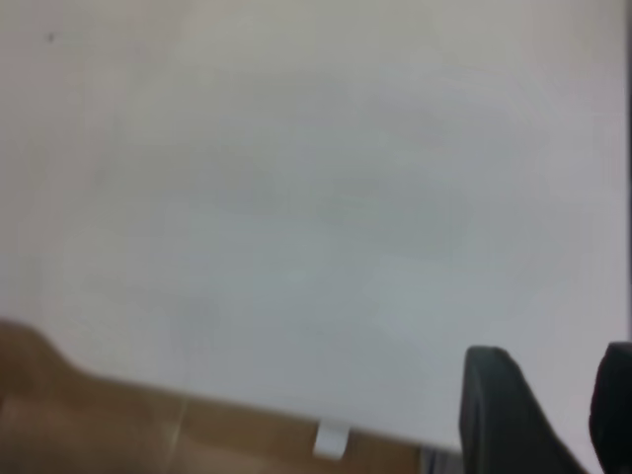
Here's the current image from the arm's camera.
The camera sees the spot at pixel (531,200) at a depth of 0.500 m.
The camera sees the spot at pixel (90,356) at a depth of 0.429 m.
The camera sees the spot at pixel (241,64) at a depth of 0.520 m.
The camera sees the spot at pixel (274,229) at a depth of 0.472 m.
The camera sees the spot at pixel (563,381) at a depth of 0.451 m.
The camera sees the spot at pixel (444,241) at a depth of 0.481 m.
